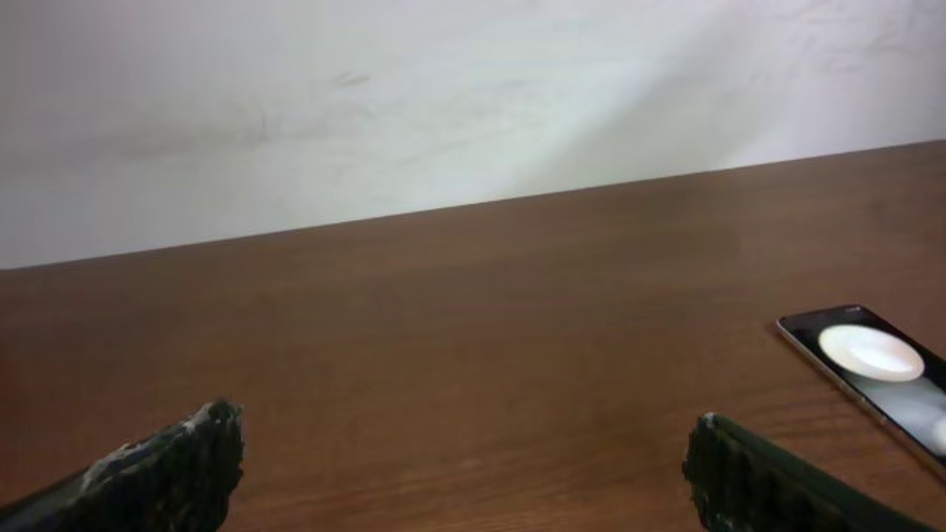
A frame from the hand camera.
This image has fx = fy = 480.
Report the distance the phone lies ahead of the fingertips along the gripper's heading. No need to be exact. approx. 0.18 m
What lateral offset do the fingertips have to make up to be aligned with the phone? No need to be exact. 0.28 m right
